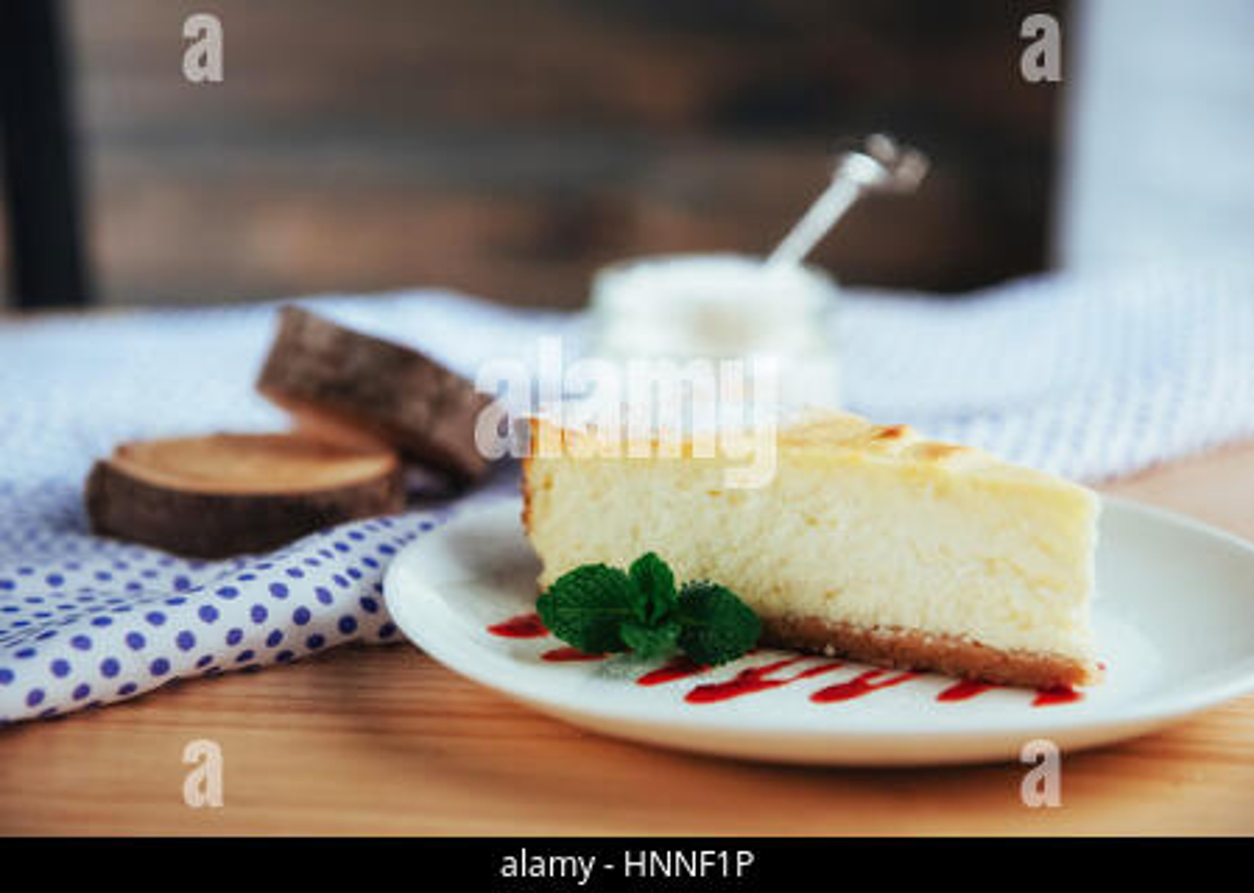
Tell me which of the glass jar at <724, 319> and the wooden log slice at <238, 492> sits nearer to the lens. The wooden log slice
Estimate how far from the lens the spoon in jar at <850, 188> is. About 61.7 cm
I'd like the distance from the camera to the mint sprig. About 40.3 cm
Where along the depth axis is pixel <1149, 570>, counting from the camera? About 43.6 cm
